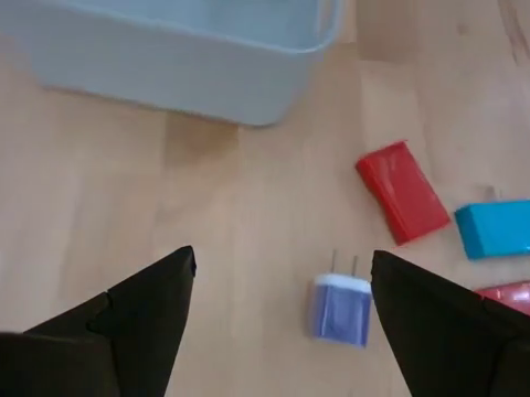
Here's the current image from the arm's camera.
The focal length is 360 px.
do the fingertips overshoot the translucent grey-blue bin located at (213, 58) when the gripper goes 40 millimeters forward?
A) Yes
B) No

B

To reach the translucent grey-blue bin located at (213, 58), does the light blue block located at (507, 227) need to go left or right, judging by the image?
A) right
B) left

B

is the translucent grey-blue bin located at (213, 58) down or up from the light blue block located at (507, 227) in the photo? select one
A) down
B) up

B

